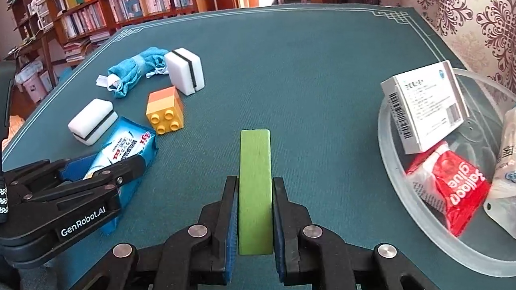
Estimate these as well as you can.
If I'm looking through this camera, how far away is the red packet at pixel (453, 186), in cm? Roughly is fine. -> About 13 cm.
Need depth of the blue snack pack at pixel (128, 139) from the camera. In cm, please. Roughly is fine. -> Approximately 21 cm.
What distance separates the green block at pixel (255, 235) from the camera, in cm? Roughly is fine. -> That's 10 cm.
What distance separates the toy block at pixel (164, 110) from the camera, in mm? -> The camera is 238 mm from the toy block at pixel (164, 110).
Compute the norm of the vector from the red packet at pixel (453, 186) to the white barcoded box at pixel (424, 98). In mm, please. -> Looks like 76 mm.
